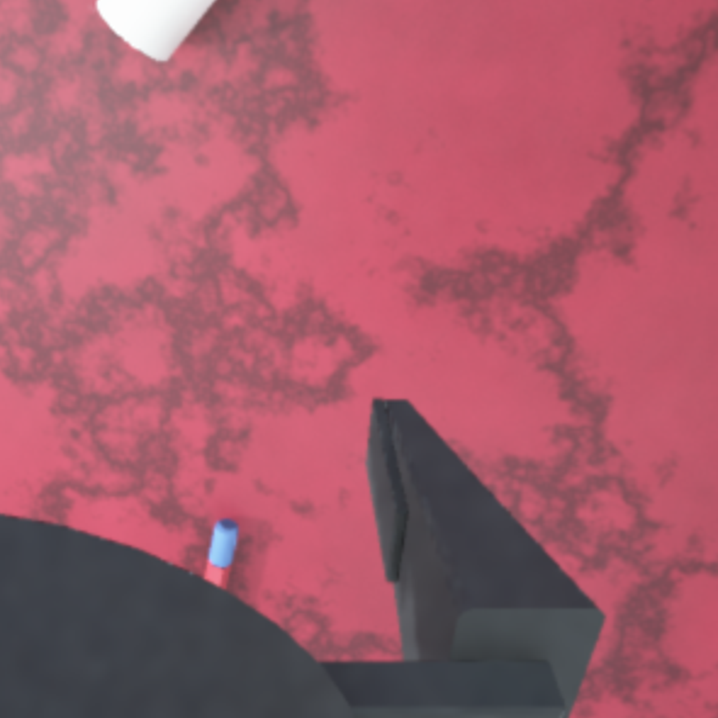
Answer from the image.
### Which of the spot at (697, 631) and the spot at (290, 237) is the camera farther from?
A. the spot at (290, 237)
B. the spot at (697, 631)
B.

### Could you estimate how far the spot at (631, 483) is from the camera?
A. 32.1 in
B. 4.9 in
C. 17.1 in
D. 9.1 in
D.

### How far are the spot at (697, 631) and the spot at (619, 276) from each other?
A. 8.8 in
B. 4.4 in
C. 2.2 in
B.

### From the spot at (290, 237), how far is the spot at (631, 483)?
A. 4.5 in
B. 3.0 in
A.

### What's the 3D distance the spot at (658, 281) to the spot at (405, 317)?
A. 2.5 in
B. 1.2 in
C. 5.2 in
A.

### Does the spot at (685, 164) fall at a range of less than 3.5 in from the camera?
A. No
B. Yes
A.

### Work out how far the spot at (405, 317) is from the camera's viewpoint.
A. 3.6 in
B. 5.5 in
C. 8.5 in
C.

